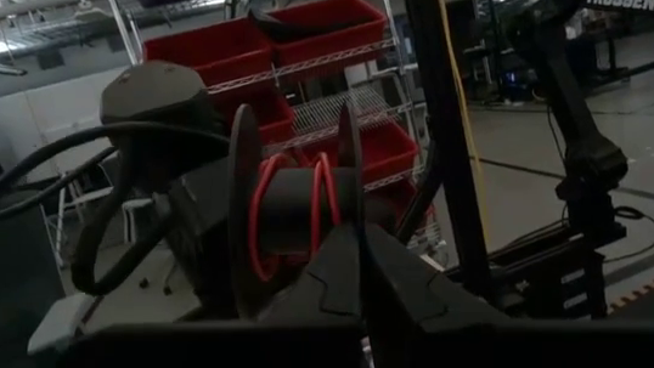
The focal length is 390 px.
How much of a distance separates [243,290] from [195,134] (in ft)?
0.448

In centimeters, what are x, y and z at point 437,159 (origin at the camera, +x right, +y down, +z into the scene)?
(15.7, -3.5, 55.8)

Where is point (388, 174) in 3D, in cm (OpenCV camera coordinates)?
(31.4, -5.0, 200.8)

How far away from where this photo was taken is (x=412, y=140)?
6.753 ft

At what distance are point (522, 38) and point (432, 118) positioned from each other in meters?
0.217

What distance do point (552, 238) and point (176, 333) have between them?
2.543 ft

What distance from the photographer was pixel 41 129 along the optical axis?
167.10 inches

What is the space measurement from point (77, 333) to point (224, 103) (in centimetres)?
119.4

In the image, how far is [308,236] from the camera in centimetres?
12.5

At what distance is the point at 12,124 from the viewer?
163.53 inches

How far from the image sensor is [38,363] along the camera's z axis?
129.1cm

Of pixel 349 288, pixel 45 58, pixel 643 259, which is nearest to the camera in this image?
pixel 349 288

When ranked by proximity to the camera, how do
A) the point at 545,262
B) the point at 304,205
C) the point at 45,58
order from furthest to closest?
the point at 45,58
the point at 545,262
the point at 304,205

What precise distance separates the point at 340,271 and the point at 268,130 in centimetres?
183.9

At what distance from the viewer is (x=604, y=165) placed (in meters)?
0.597

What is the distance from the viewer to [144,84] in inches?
9.09

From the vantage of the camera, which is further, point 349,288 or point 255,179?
point 255,179

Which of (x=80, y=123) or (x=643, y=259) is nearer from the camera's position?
(x=643, y=259)

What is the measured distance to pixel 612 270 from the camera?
1.800 metres

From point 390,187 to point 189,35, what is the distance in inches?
50.64

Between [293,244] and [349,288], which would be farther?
[293,244]

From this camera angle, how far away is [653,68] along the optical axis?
4755mm

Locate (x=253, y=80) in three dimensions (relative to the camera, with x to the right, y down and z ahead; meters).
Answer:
(-0.343, -0.483, 1.832)
